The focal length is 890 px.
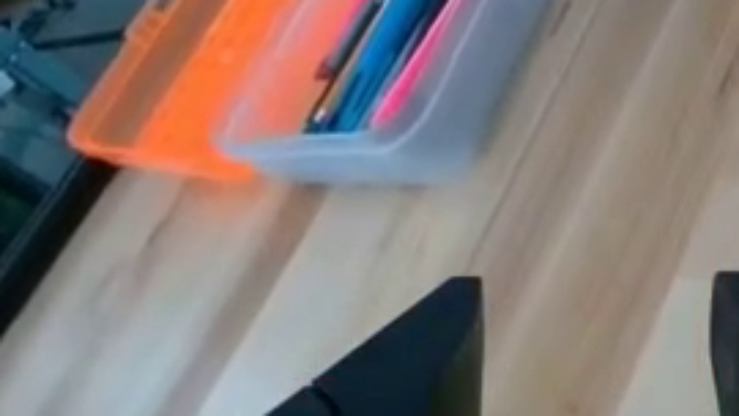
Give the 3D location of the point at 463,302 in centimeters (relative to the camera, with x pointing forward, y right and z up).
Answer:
(9.6, 1.0, -1.0)

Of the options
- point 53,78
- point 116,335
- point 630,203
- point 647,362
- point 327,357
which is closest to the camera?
point 647,362

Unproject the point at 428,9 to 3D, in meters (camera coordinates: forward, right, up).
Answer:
(0.364, 0.025, 0.082)

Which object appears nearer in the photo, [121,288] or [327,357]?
[327,357]

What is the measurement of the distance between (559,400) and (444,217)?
9.4 centimetres

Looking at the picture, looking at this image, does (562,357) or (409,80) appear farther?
(409,80)

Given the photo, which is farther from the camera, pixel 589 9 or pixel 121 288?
pixel 121 288

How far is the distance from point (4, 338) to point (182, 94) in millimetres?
167

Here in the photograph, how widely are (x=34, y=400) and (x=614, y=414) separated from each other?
1.073 ft

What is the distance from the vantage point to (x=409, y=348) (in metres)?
0.084

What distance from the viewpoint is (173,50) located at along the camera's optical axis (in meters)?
0.511

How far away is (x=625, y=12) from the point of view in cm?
30.1

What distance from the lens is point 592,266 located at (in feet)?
0.816

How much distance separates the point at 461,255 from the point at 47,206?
33.2 centimetres

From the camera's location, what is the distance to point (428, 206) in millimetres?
319

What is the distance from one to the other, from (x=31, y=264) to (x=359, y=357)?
488mm

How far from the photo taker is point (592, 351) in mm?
233

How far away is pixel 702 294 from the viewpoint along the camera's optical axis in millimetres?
218

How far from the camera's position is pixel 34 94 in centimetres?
319.8

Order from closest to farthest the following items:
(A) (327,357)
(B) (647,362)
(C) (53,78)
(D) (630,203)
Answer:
(B) (647,362) < (D) (630,203) < (A) (327,357) < (C) (53,78)

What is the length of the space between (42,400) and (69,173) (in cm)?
15.3

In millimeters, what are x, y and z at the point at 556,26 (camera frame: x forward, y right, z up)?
(324, 71, 68)

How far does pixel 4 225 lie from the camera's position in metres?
2.840
